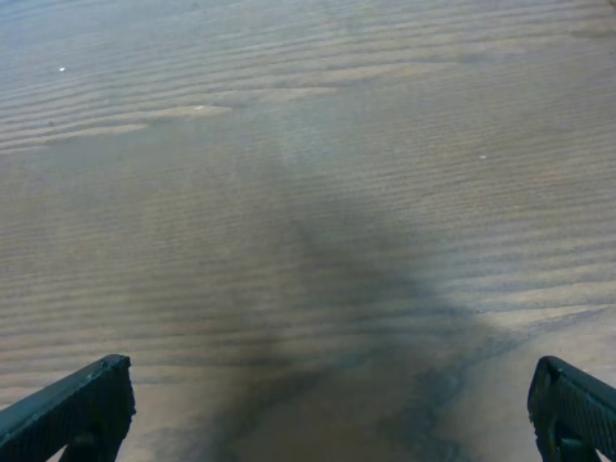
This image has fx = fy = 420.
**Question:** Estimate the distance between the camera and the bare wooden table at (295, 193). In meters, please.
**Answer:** 0.245

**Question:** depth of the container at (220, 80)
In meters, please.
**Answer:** Not visible.

